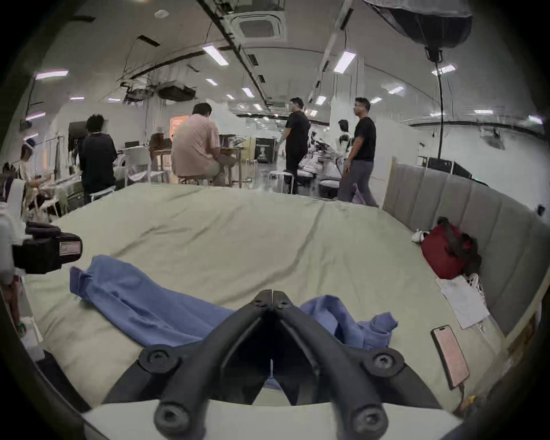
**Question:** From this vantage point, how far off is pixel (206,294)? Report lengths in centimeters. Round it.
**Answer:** ~28 cm

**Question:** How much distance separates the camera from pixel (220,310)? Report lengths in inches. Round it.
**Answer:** ~10 in

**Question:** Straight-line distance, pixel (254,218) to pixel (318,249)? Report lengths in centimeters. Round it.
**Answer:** ~28 cm

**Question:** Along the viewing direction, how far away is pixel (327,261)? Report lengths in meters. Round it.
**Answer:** ~0.42 m

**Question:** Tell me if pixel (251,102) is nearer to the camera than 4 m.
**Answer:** no

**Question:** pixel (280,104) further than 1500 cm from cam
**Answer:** no

